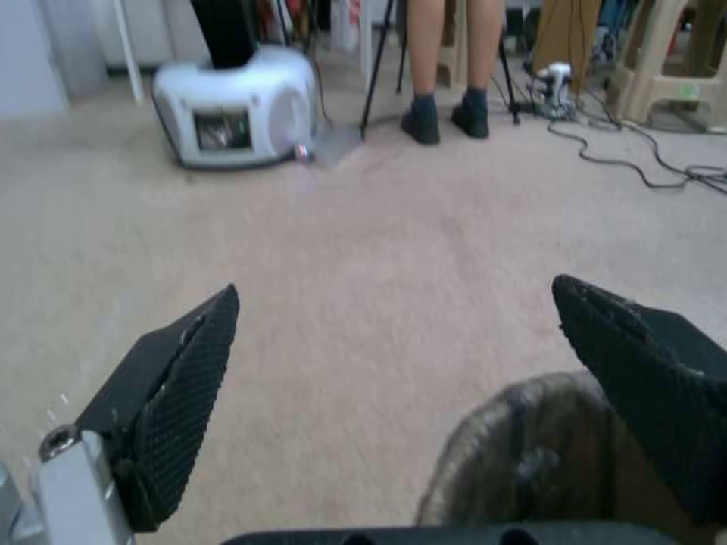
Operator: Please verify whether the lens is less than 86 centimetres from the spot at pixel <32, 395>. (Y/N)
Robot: Y
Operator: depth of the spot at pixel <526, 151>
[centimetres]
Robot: 133.0 centimetres
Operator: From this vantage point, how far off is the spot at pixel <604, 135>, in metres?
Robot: 1.459 metres
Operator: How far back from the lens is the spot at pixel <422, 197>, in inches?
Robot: 42.3 inches
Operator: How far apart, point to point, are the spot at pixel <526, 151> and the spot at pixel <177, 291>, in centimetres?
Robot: 118.3 centimetres
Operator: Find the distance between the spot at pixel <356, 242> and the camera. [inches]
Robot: 35.4 inches
